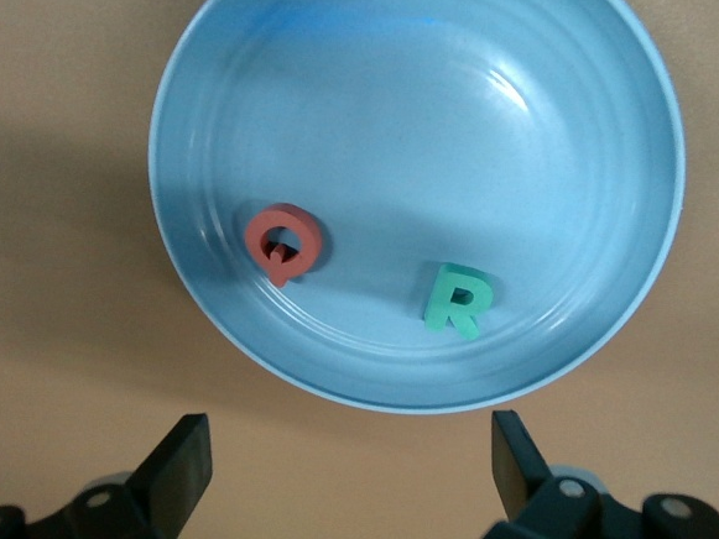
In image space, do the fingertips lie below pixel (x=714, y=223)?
yes
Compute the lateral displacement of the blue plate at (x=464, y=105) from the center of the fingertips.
4.2 centimetres to the right
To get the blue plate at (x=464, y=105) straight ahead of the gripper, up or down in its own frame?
up
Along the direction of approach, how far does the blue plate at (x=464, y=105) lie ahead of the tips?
roughly 3.0 centimetres
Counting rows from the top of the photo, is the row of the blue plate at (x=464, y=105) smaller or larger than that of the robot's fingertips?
smaller
